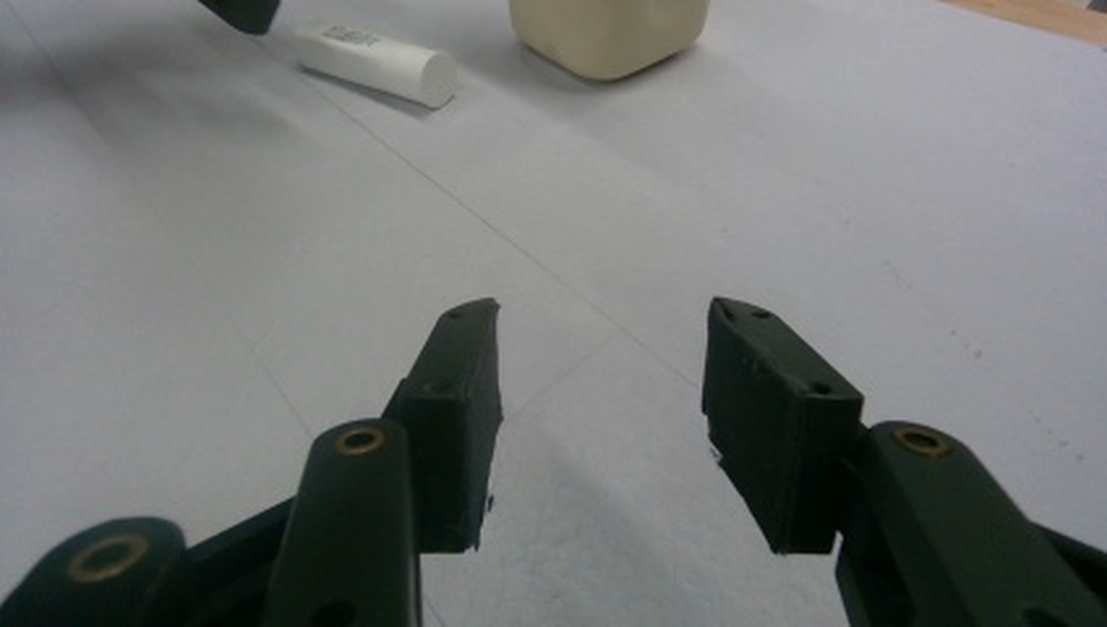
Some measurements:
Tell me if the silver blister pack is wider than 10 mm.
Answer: I can't find the silver blister pack in this picture.
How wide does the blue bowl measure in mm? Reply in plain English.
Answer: I don't see the blue bowl anywhere in the frame.
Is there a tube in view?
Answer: Yes.
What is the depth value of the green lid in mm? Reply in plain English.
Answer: I can't see the green lid here.
